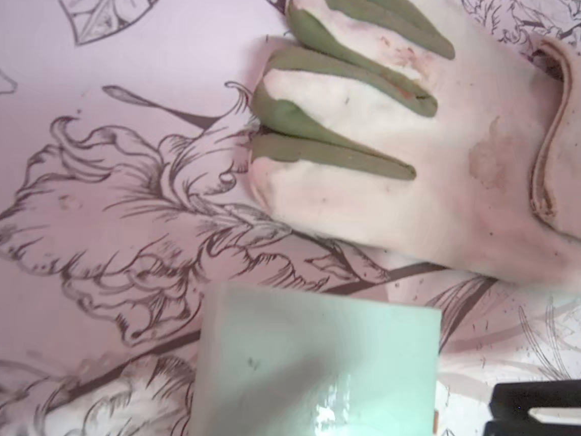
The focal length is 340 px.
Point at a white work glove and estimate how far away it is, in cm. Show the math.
Location: (421, 115)
Edge pixels: (413, 256), (473, 21)
Apparent size = sqrt((473 - 413)^2 + (256 - 21)^2) = 243 px
True size ≈ 13.0 cm
Distance = focal length * true size / apparent size = 340 * 13.0 / 243 = 18.2 cm
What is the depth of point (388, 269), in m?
0.17
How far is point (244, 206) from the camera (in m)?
0.15
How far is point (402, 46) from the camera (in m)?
0.17
